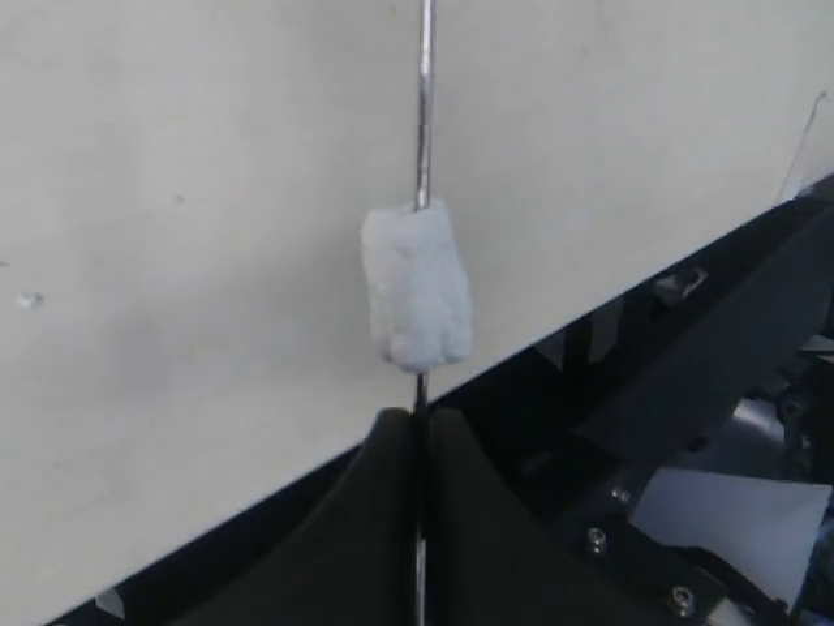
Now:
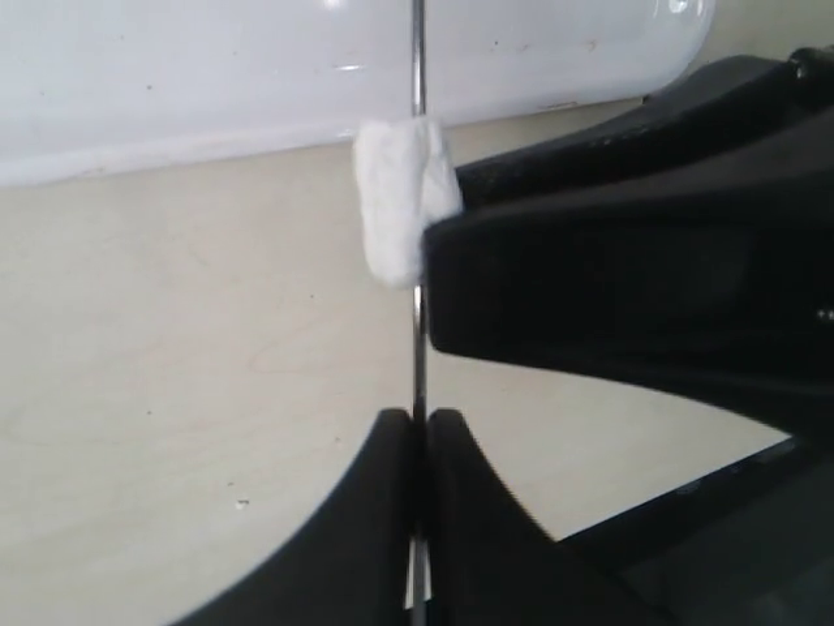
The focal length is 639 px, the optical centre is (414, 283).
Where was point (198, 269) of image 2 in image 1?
out of view
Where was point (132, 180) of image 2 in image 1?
out of view
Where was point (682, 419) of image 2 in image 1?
[614, 208]
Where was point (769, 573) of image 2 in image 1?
[700, 419]
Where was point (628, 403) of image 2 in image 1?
[557, 180]
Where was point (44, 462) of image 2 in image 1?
out of view
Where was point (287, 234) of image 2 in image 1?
out of view
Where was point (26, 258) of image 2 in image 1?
out of view
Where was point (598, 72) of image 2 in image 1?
out of view
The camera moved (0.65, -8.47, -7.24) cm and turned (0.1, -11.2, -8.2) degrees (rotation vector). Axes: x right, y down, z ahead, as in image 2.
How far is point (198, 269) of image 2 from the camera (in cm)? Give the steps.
Same point in image 1: out of view, so can't triangulate
Depth ≈ 19.5 cm
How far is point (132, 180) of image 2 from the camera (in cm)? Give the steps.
Same point in image 1: out of view, so can't triangulate
Depth ≈ 17.9 cm
